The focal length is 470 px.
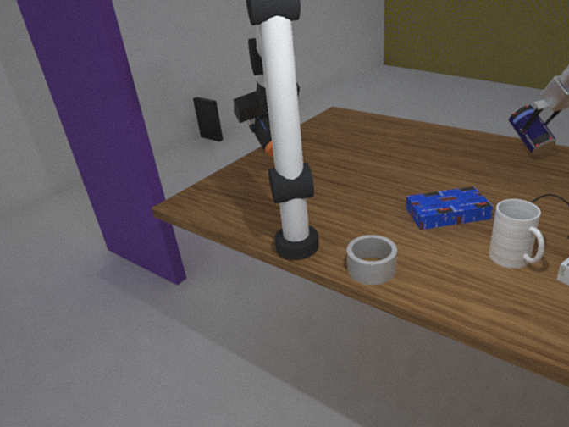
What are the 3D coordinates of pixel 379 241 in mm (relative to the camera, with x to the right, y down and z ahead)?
(188, 56, 919)

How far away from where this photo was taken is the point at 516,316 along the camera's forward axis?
0.767m

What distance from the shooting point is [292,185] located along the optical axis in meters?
0.885

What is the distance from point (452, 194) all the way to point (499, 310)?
1.123 ft

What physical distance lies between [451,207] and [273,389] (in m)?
0.793

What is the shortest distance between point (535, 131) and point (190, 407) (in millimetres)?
1225

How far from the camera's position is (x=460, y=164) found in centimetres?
124.8

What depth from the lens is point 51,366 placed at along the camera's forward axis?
5.280 ft

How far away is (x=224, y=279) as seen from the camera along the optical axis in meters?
1.902

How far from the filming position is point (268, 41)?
0.756 metres

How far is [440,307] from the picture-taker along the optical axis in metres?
0.804

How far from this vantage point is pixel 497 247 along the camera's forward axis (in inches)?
34.32

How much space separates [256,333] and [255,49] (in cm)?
102.7

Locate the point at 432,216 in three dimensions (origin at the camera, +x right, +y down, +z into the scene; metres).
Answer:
(0.318, 0.006, 0.993)

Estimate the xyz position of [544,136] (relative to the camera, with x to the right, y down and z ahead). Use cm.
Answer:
(65.2, -19.2, 113.7)

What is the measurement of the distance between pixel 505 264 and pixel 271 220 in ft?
1.687

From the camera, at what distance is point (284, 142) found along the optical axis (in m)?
0.845
